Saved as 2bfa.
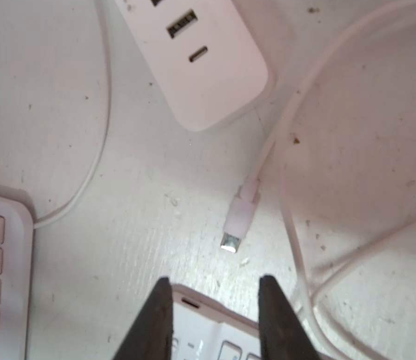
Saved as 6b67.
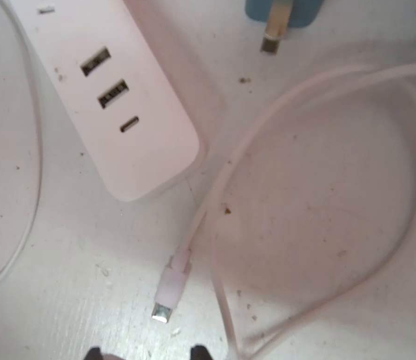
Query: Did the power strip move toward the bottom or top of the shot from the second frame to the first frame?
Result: Top
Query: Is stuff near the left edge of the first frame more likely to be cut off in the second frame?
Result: Yes
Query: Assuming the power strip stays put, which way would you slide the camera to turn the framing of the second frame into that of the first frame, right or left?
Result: Left
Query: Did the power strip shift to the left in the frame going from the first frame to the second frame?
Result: Yes
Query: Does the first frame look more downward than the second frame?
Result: Yes
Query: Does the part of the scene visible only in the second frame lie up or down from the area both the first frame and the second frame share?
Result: Up
